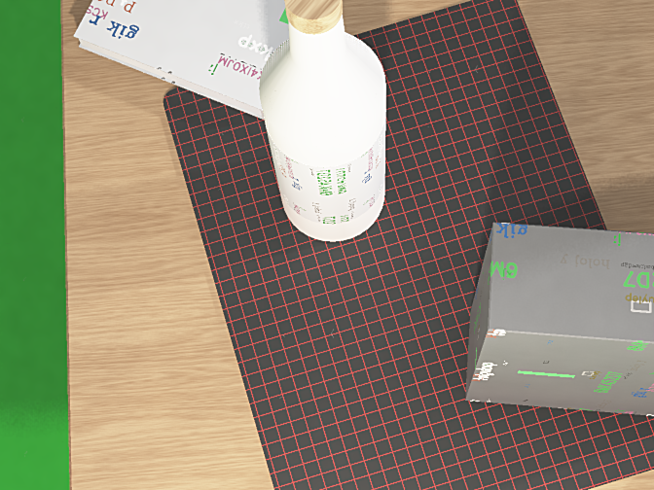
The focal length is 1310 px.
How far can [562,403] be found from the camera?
893mm

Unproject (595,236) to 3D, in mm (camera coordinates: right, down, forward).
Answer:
(149, -5, 733)

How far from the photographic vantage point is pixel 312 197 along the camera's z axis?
866mm

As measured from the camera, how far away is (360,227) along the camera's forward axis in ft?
3.085

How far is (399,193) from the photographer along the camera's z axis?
3.152ft

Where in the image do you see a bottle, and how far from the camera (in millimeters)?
(325, 122), 761 millimeters

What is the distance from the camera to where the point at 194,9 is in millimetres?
992

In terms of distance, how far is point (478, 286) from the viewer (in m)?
0.849

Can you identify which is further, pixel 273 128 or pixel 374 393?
pixel 374 393

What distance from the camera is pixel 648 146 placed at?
967 mm

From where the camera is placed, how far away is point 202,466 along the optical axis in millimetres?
908

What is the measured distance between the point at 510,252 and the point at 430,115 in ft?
0.876

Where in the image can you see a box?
(601, 321)

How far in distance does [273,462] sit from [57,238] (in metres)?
0.856

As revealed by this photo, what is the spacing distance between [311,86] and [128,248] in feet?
0.899

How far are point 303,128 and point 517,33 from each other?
11.54 inches

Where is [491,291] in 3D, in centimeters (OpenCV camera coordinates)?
(9.1, 2.5, 72.6)

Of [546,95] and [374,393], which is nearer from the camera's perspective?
[374,393]
